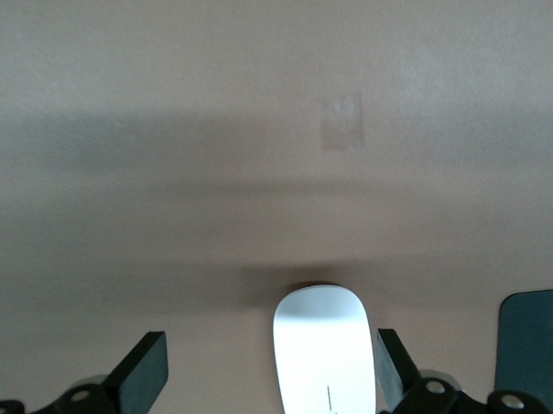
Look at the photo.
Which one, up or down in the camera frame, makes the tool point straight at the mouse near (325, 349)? down
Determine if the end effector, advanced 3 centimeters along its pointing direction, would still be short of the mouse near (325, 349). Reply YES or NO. YES
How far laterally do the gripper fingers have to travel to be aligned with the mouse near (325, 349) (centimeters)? right: 2.8
